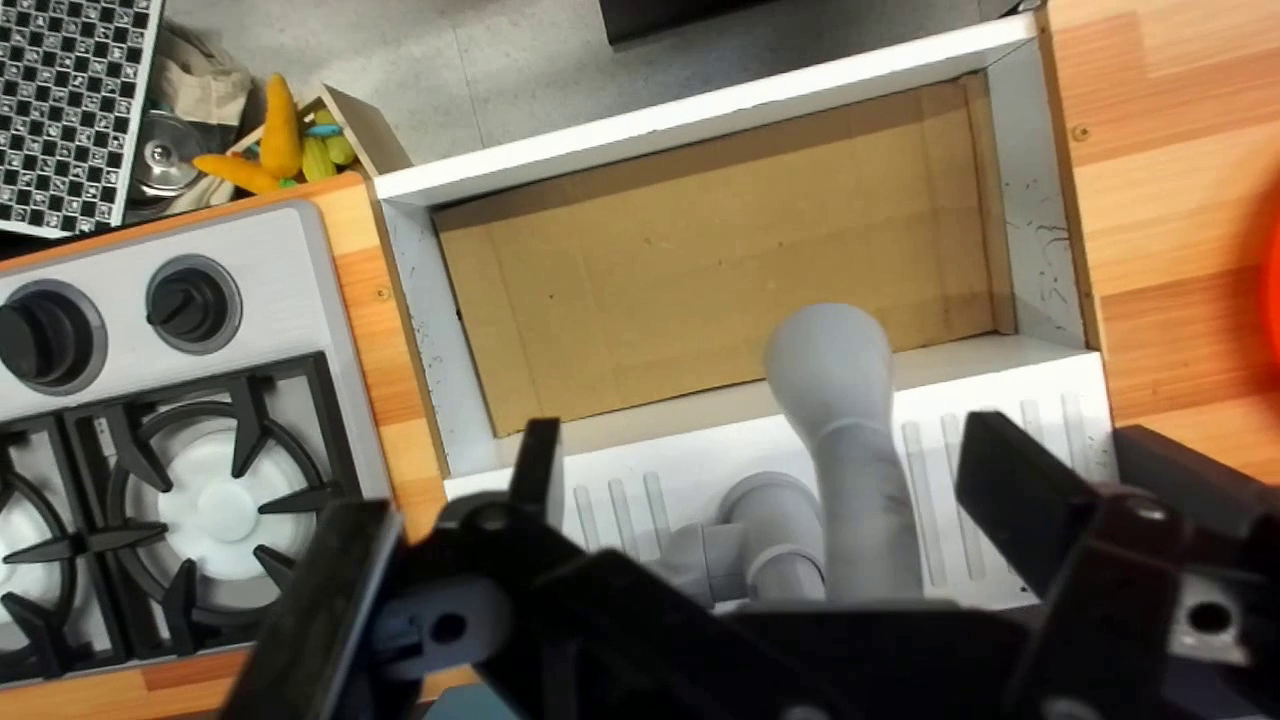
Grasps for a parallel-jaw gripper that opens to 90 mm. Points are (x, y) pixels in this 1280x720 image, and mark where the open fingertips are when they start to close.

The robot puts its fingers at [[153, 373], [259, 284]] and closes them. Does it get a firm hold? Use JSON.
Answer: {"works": false, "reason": "slips"}

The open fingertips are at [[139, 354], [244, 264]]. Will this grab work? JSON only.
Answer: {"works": true}

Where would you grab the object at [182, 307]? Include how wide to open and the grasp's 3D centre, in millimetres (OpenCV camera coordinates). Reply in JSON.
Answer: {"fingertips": [[133, 355], [241, 252]], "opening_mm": 78, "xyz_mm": [-226, -28, 367]}

